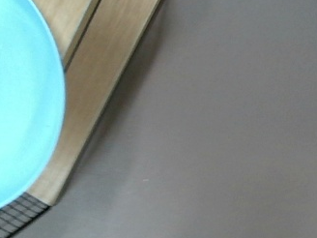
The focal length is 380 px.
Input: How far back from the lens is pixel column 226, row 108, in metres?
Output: It's about 0.410m away.
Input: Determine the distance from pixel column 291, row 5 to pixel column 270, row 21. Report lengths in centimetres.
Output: approx 2.8cm
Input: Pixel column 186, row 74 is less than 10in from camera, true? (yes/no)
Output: No
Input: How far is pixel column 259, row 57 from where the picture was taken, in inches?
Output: About 15.5in.
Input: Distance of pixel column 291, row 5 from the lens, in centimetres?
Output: Maybe 38.0cm.
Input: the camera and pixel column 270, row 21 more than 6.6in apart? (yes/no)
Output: Yes
